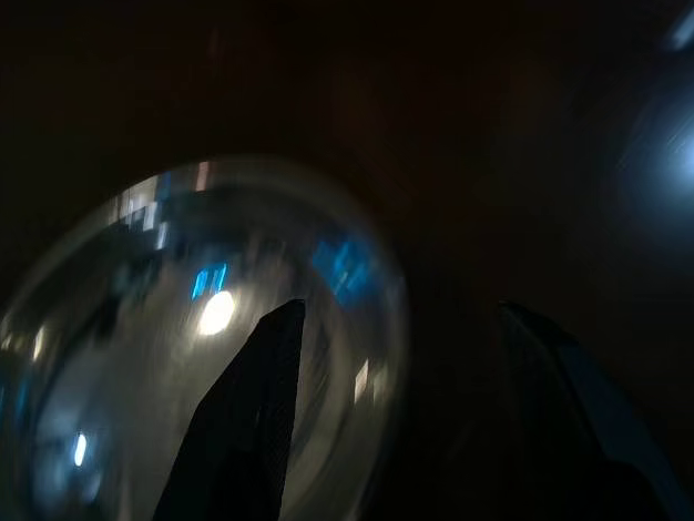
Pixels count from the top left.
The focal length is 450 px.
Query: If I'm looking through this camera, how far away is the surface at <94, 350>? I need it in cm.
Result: 17.0 cm.
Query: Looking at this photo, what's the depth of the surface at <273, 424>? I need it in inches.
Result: 3.0 in.
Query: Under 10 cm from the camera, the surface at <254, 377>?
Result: Yes.
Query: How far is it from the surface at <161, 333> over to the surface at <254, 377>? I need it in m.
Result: 0.106 m.
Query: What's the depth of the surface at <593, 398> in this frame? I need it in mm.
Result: 72 mm.
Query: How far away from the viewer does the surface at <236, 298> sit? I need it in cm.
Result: 17.2 cm.
